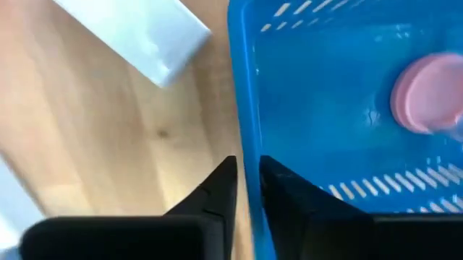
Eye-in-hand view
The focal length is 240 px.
- A person stands in front of the camera, facing it. Which of their hands, right or left, is farther from the pink disc?
[1] left
[2] right
- 2
- With y measured upward from the image's bottom edge, is the y of the pink disc greater than the y of the white block located at (x=137, y=29)?
[1] no
[2] yes
- 1
- In the camera image, with column numbers increasing leftward, does the white block located at (x=137, y=29) have a smaller or larger column number than the gripper?
[1] larger
[2] smaller
- 1
- In top-left-origin pixel coordinates, would checking whether the y of the white block located at (x=137, y=29) exceeds the y of the pink disc return true?
[1] yes
[2] no
- 2
- To stop the pink disc from being pushed sideways into the white block located at (x=137, y=29), which side of the pink disc should a stopper go on, right or left, as the camera sees it?
[1] right
[2] left
- 2
